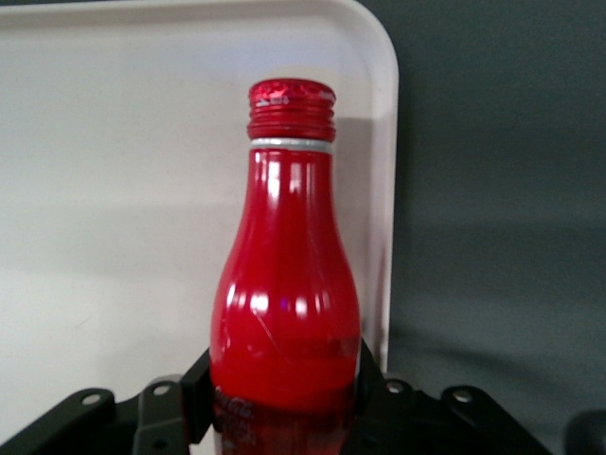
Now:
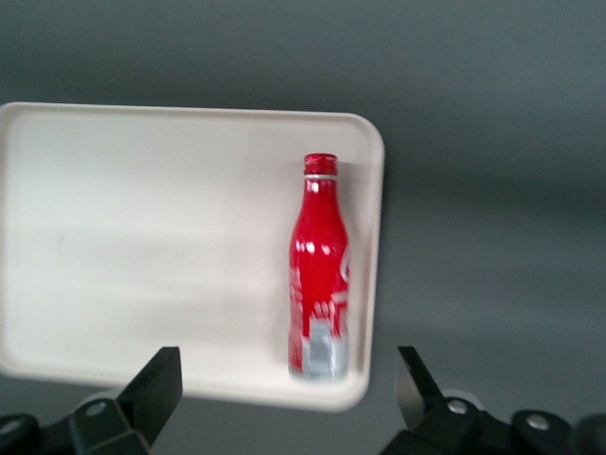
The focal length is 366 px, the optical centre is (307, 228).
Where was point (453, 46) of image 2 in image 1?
out of view
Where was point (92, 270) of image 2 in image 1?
out of view
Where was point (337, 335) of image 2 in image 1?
out of view
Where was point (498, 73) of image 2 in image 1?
out of view
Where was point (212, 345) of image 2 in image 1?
out of view
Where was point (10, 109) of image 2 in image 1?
out of view
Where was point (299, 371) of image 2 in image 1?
out of view
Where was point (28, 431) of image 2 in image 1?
on the gripper
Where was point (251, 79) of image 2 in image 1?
out of view
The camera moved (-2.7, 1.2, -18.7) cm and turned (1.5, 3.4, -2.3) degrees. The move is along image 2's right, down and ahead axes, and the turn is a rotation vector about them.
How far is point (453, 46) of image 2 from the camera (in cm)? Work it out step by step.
In image 1: out of view, so can't triangulate
Depth: about 33.7 cm
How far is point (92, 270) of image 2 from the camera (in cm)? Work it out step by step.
In image 1: out of view, so can't triangulate
Depth: about 36.4 cm
